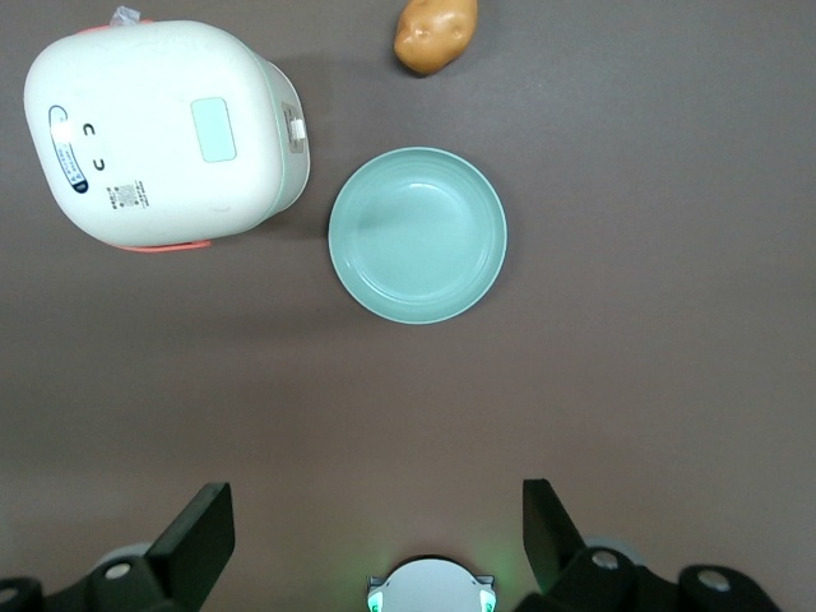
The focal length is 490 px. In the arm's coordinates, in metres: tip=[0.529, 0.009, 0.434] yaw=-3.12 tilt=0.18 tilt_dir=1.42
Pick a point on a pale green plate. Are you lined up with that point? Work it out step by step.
Pale green plate: at (418, 235)
Going straight down, the gripper lands at: (417, 238)
Gap right in the image ≈ 0.001 m
Gap up in the image ≈ 0.004 m
Image right, in the arm's axes = (cos(yaw), sin(yaw)) = (cos(-3.12), sin(-3.12)) = (-1.000, -0.022)
Image up, in the arm's axes = (-sin(yaw), cos(yaw)) = (0.022, -1.000)
Move = gap right · image right + gap up · image up = 0.001 · (-1.000, -0.022) + 0.004 · (0.022, -1.000) = (-0.001, -0.004) m
Goal = tip + move = (0.529, 0.009) + (-0.001, -0.004) = (0.528, 0.005) m
Distance to move = √((-0.001)² + (-0.004)²) = 0.004 m
Lined up (within 0.02 m)? 0.004 < 0.02, so yes
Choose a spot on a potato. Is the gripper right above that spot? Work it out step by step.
Potato: at (434, 33)
Going straight down, the gripper lands at: (417, 238)
Gap right in the image ≈ 0.021 m
Gap up in the image ≈ 0.203 m
Image right, in the arm's axes = (cos(yaw), sin(yaw)) = (cos(-3.12), sin(-3.12)) = (-1.000, -0.022)
Image up, in the arm's axes = (-sin(yaw), cos(yaw)) = (0.022, -1.000)
Move = gap right · image right + gap up · image up = 0.021 · (-1.000, -0.022) + 0.203 · (0.022, -1.000) = (-0.017, -0.203) m
Goal = tip + move = (0.529, 0.009) + (-0.017, -0.203) = (0.512, -0.194) m
Distance to move = √((-0.017)² + (-0.203)²) = 0.204 m
Lined up (within 0.02 m)? 0.204 ≥ 0.02, so no
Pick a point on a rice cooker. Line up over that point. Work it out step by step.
Rice cooker: at (161, 134)
Going straight down, the gripper lands at: (417, 238)
Gap right in the image ≈ -0.184 m
Gap up in the image ≈ 0.115 m
Image right, in the arm's axes = (cos(yaw), sin(yaw)) = (cos(-3.12), sin(-3.12)) = (-1.000, -0.022)
Image up, in the arm's axes = (-sin(yaw), cos(yaw)) = (0.022, -1.000)
Move = gap right · image right + gap up · image up = -0.184 · (-1.000, -0.022) + 0.115 · (0.022, -1.000) = (0.187, -0.111) m
Goal = tip + move = (0.529, 0.009) + (0.187, -0.111) = (0.716, -0.102) m
Distance to move = √(0.187² + (-0.111)²) = 0.217 m
Lined up to begin with (within 0.02 m)? 0.217 ≥ 0.02, so no
